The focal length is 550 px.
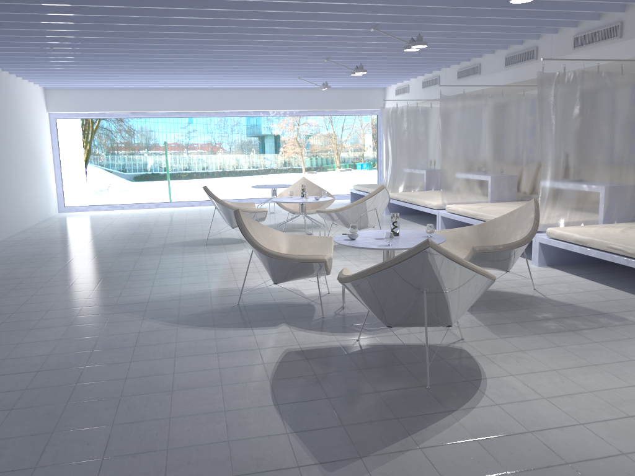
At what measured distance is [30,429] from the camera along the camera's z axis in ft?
8.04

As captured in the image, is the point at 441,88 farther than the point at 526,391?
Yes

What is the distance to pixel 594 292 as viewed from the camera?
443cm

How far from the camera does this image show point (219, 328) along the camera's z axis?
377cm

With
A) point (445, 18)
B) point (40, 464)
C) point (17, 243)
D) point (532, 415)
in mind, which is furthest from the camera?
point (17, 243)

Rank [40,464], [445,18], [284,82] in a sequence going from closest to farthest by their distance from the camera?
[40,464], [445,18], [284,82]

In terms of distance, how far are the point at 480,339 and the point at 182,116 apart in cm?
949

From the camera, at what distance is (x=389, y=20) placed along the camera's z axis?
5.65 meters

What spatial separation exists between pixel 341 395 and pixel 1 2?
429 centimetres

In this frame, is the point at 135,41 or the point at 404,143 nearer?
the point at 135,41

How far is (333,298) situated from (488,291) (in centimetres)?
129

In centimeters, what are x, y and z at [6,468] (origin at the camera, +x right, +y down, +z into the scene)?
(-122, 90, 215)

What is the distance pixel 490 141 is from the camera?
7.52 m

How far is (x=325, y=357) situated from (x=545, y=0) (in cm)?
384

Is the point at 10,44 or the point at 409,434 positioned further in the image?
the point at 10,44

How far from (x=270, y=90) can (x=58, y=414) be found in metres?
9.92

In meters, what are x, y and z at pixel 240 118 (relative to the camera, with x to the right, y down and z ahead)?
(-1.88, -2.90, 13.37)

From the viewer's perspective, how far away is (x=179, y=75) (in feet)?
31.4

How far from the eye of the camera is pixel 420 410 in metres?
2.54

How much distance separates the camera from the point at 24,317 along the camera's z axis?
13.6 ft

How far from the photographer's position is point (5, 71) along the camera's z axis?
8370 mm

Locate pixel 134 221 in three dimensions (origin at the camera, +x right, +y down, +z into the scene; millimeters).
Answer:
(-3185, -287, 9590)

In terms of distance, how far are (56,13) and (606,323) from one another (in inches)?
204
